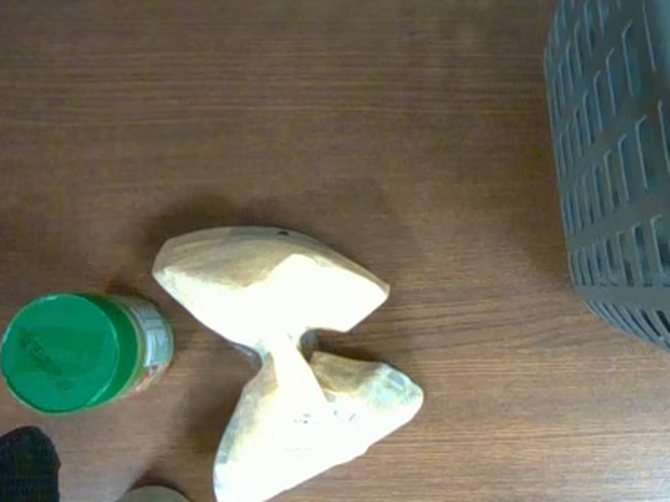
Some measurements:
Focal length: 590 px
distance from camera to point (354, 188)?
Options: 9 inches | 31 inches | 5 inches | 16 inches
16 inches
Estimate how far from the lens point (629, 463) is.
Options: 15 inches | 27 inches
15 inches
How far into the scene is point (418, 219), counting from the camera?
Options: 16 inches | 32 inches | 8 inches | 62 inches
16 inches
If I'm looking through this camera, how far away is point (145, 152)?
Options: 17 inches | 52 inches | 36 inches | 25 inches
17 inches
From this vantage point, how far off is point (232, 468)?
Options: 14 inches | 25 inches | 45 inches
14 inches
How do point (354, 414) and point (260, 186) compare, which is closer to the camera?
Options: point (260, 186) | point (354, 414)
point (354, 414)
